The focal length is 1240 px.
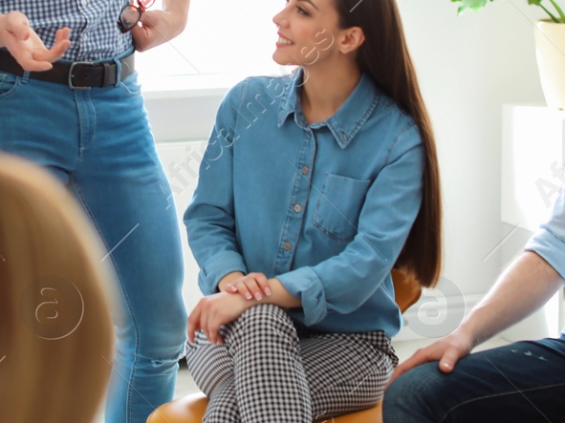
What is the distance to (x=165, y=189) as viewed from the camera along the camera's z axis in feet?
8.76

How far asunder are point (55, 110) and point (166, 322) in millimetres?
520

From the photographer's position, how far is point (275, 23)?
2.53 metres

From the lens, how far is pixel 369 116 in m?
2.52

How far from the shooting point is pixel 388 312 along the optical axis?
2460 millimetres

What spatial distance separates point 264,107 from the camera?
2552 mm

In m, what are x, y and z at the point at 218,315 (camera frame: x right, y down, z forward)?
(-0.12, 0.19, 2.33)

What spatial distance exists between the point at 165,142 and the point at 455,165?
3.55ft

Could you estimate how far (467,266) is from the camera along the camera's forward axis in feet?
14.9

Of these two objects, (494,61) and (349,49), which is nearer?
(349,49)

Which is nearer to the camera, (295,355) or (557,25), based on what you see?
(295,355)

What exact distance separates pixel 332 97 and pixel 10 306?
71.1 inches

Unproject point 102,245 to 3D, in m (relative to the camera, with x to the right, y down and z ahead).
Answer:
(-0.38, 0.07, 2.61)

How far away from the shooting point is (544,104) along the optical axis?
443 centimetres

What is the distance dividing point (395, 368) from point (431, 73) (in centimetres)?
214

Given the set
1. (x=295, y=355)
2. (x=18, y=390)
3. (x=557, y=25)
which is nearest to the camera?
(x=18, y=390)

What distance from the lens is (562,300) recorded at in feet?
13.8

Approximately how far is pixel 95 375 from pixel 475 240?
3788 millimetres

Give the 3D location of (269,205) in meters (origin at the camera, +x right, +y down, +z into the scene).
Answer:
(-0.03, -0.01, 2.51)

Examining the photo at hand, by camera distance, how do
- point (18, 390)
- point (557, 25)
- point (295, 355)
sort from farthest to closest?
point (557, 25)
point (295, 355)
point (18, 390)

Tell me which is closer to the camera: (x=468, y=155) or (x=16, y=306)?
(x=16, y=306)

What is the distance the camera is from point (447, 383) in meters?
2.23

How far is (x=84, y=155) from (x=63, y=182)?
71 mm
